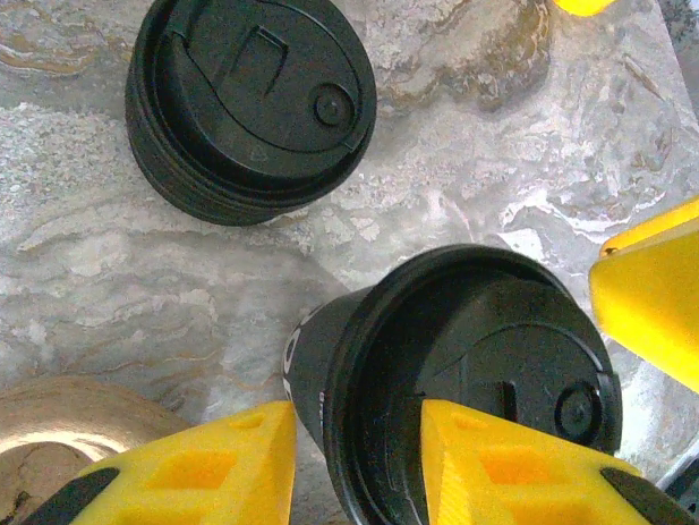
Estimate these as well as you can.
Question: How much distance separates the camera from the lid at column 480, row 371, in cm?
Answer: Its depth is about 10cm.

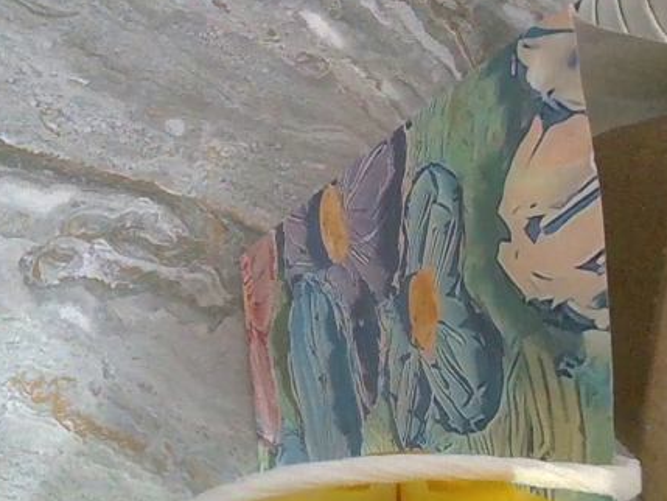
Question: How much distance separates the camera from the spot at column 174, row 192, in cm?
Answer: Its depth is about 35cm.

